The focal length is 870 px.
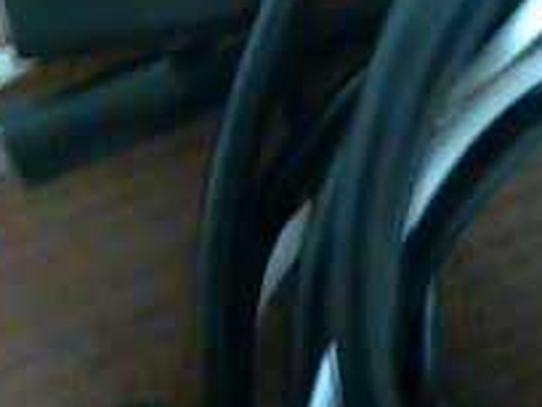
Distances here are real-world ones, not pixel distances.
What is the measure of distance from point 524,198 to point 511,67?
2.5cm

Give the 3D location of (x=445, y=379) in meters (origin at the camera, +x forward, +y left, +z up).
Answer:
(0.104, -0.021, -0.021)

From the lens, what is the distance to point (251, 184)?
0.293ft

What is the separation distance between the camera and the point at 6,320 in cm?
10.7

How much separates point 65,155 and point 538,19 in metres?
0.051

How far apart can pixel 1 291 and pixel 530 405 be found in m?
0.064

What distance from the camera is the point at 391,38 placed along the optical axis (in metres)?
0.077

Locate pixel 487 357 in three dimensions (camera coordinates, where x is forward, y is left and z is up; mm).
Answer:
(104, -27, -19)

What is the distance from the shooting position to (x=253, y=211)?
0.091m

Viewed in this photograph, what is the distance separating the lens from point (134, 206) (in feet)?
0.344

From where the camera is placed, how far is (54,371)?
107 mm

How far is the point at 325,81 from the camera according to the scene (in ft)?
0.308

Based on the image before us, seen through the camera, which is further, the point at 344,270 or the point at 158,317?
the point at 158,317

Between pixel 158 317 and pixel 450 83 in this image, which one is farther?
pixel 158 317

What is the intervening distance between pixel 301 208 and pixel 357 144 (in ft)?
0.050

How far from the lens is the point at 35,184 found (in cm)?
10.2

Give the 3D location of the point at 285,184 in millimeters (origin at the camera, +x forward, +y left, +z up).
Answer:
(92, -2, 2)

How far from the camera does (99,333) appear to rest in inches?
4.18

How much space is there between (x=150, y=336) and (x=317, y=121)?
0.109 ft

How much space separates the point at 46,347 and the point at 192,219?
0.022m
